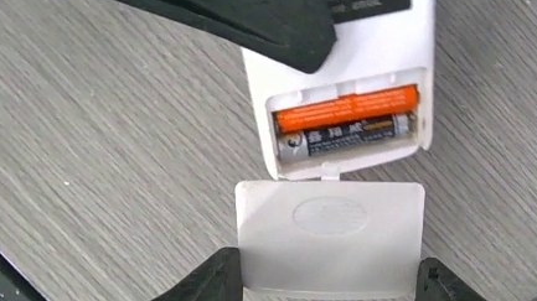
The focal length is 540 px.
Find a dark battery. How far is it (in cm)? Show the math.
Position in the image: (305, 144)
Edges: (278, 150), (410, 124)
Span in pixels = sqrt((410 - 278)^2 + (150 - 124)^2) = 135 px
Real span: about 4.1 cm
Depth = focal length * real span / span in pixels = 540 * 4.1 / 135 = 16.4 cm
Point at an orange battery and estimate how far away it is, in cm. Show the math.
Position in the image: (393, 100)
Edges: (276, 121), (417, 97)
Span in pixels = sqrt((417 - 276)^2 + (121 - 97)^2) = 143 px
Real span: about 4.2 cm
Depth = focal length * real span / span in pixels = 540 * 4.2 / 143 = 15.9 cm
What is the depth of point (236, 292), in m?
0.130
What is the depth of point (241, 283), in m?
0.136
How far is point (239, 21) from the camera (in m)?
0.127
